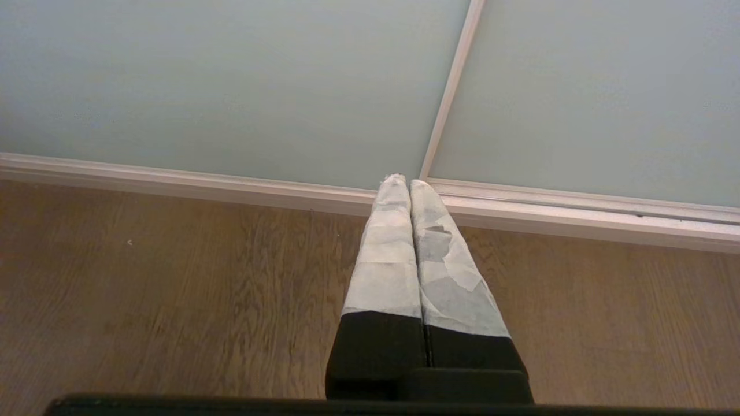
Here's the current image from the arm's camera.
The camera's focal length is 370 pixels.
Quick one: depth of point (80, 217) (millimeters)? About 735 mm
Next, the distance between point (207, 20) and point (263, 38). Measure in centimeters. About 6.0 cm
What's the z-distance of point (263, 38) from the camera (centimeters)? About 41.8 cm
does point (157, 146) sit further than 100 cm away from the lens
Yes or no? No
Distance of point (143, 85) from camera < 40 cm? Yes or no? No
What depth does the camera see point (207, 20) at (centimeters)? About 40.2 cm
